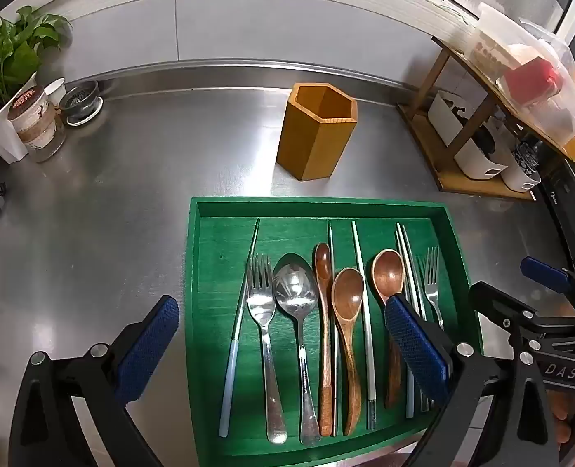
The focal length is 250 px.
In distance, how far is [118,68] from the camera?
0.310 m

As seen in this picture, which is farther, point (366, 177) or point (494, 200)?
point (494, 200)

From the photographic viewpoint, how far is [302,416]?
19.0 cm

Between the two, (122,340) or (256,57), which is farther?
(256,57)

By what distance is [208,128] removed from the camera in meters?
0.338

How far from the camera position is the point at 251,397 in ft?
0.637

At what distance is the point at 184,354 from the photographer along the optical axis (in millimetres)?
208

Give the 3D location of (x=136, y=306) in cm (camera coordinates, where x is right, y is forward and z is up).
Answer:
(-15.2, 21.7, -7.6)

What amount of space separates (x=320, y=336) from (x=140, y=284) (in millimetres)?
189

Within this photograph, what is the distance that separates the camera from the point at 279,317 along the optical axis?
233mm

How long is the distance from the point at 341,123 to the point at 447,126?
32.2 cm

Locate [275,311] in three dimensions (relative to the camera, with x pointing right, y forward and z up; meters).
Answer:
(-0.011, 0.234, -0.075)

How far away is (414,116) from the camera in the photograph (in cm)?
44.8

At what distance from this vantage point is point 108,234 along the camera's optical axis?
0.243m

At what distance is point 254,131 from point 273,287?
23.2 cm

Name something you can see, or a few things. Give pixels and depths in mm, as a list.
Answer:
- wooden shelf (473, 125): 279 mm
- wooden six-sided holder (316, 133): 248 mm
- big metal spoon (298, 310): 232 mm
- metal fork (265, 331): 221 mm
- pale blue chopstick (236, 331): 218 mm
- wider wooden spoon (349, 323): 231 mm

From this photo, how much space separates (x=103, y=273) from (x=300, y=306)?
0.215 m

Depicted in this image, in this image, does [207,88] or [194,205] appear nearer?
[194,205]
